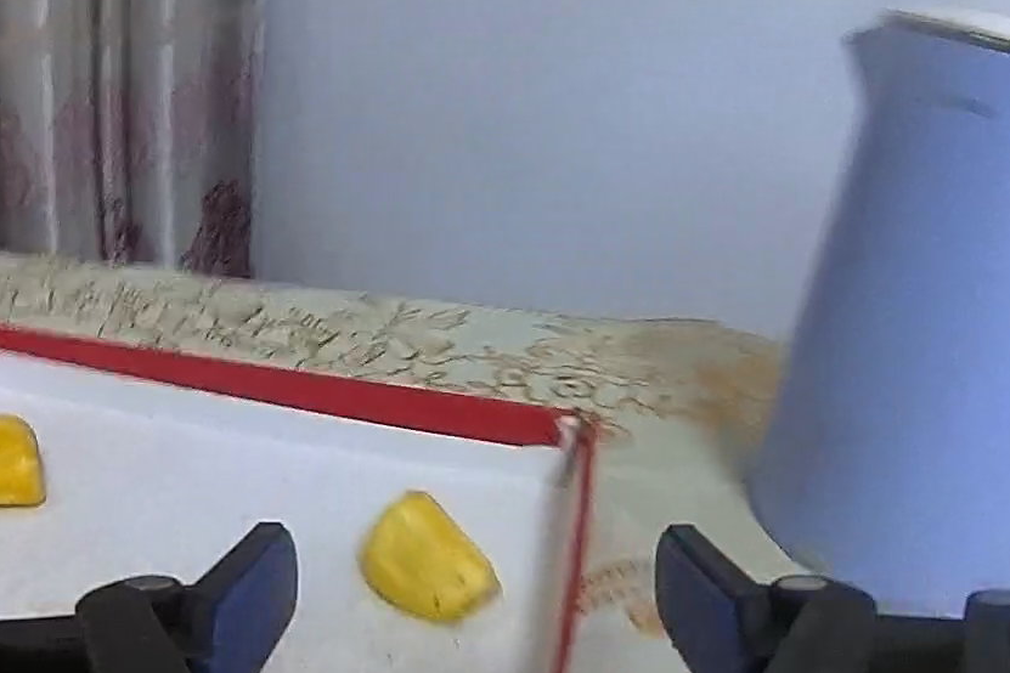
From the camera's angle, does the yellow pod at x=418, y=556 head right if it's pushed at the blue electric kettle?
yes
Which way do you tap the blue electric kettle, right or left in this view, to open the gap between it and the yellow pod?
right
If you read the image row by row starting at the bottom edge, which of the yellow pod or the blue electric kettle comes up first?
the yellow pod
